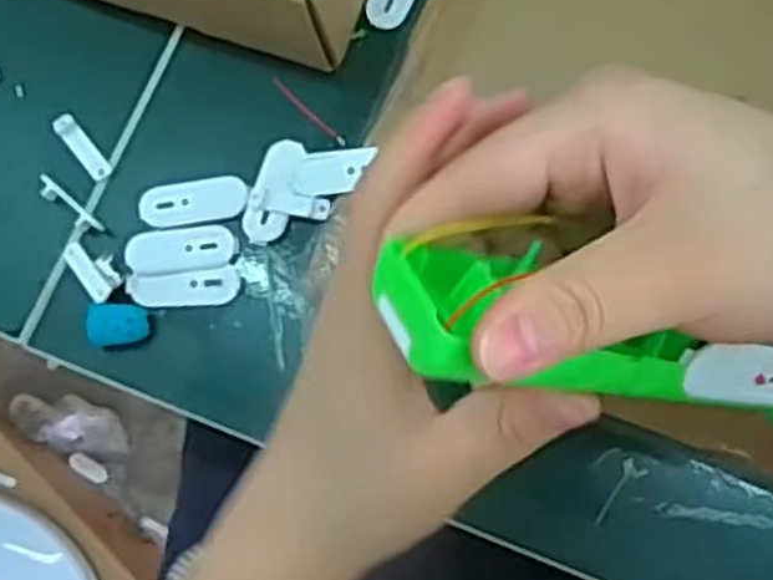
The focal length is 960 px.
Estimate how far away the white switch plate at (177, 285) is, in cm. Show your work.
Endpoints: (129, 296), (242, 283)
Actual size ≈ 5.1 cm
Size in pixels = √((242 - 129)² + (296 - 283)²) = 114 px
Depth = focal length · actual size / size in pixels = 960 · 5.1 / 114 = 42.9 cm
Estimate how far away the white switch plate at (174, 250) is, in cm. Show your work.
Endpoints: (123, 256), (238, 245)
Actual size ≈ 5.2 cm
Size in pixels = √((238 - 123)² + (256 - 245)²) = 116 px
Depth = focal length · actual size / size in pixels = 960 · 5.2 / 116 = 43.0 cm
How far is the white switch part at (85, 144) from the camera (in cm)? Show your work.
Endpoints: (57, 117), (106, 178)
Actual size ≈ 3.7 cm
Size in pixels = √((106 - 57)² + (178 - 117)²) = 78 px
Depth = focal length · actual size / size in pixels = 960 · 3.7 / 78 = 45.5 cm
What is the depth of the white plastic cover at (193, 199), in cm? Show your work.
Endpoints: (138, 210), (248, 195)
Actual size ≈ 5.1 cm
Size in pixels = √((248 - 138)² + (210 - 195)²) = 111 px
Depth = focal length · actual size / size in pixels = 960 · 5.1 / 111 = 44.1 cm
